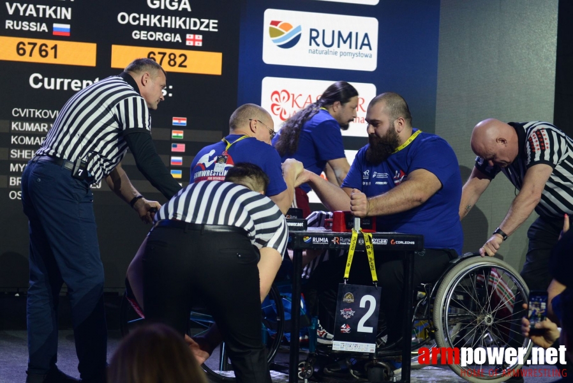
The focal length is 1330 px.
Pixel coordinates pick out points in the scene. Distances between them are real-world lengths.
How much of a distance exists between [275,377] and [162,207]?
76.3 inches

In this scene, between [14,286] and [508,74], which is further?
[508,74]

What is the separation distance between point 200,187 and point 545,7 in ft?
21.3

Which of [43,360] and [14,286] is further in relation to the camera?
[14,286]

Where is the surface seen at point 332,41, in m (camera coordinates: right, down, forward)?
(0.33, -1.07, 9.54)

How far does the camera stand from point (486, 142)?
6.89 meters

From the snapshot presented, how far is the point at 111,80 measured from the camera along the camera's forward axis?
6.22 m

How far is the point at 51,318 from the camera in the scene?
5922 millimetres

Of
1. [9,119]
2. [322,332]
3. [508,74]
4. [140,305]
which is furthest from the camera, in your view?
[508,74]

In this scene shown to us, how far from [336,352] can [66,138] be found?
153 cm

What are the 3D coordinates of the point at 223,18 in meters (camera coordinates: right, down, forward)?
(-0.44, -1.18, 9.12)

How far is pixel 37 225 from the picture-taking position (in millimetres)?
5969

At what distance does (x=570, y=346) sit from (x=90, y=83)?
20.3 ft

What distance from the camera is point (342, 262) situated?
6.37 meters

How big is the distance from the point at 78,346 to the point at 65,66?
3.25 metres

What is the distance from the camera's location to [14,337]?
8227 millimetres

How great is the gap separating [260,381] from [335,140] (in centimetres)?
396

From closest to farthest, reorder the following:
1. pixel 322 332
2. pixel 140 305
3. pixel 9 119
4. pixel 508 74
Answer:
pixel 140 305 < pixel 322 332 < pixel 9 119 < pixel 508 74

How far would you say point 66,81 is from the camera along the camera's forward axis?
8.66 m

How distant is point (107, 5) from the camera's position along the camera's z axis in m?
8.75

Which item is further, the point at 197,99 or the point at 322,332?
the point at 197,99

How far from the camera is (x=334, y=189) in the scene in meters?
6.82

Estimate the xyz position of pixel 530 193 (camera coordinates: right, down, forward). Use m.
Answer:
(1.21, 0.01, 6.60)
